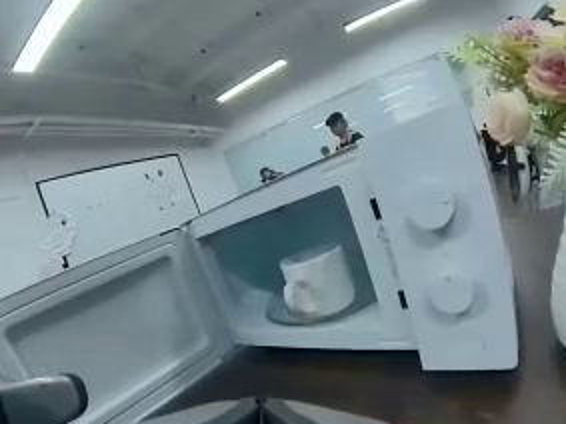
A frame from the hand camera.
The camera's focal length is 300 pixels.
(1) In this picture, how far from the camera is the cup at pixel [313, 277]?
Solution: ~40.7 centimeters.
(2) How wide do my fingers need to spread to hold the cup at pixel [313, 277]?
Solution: ~10.1 centimeters.
